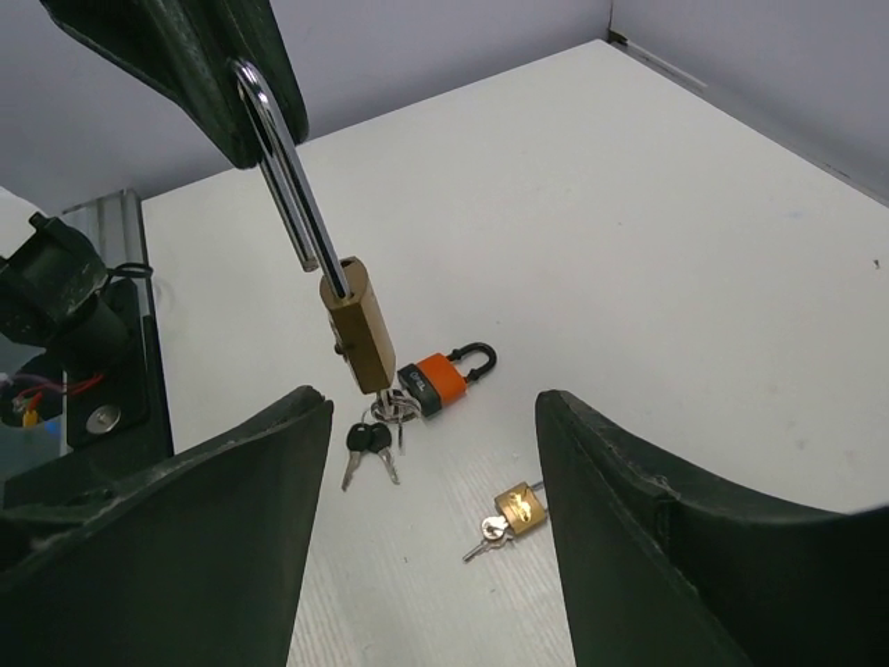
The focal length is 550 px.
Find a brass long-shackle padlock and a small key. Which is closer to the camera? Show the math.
Brass long-shackle padlock: at (356, 327), depth ≈ 13.3 cm
Small key: at (489, 532), depth ≈ 37.8 cm
Comparison: 13.3 < 37.8
Closer to the camera: brass long-shackle padlock
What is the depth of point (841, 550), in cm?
4.2
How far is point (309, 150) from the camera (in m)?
0.725
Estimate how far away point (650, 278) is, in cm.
50.9
